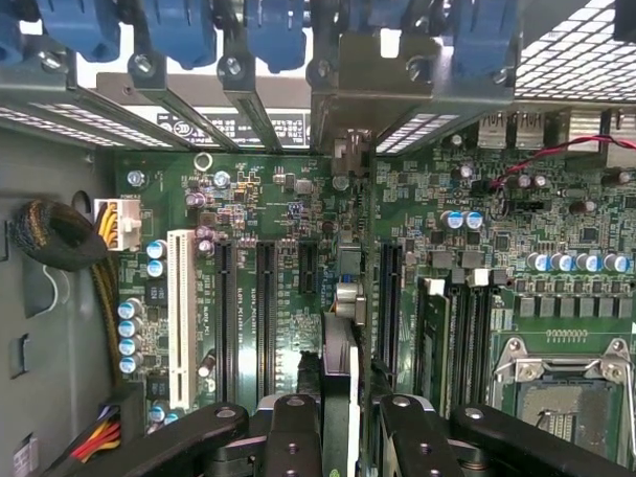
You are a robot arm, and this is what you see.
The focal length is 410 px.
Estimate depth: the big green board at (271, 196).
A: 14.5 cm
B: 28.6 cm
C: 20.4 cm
C: 20.4 cm
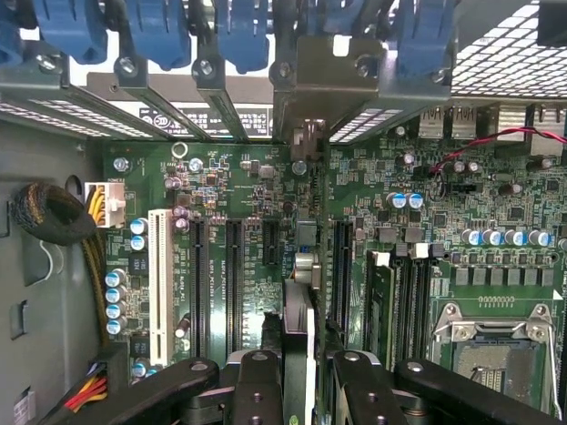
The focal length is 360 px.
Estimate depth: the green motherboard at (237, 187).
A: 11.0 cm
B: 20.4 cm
B: 20.4 cm
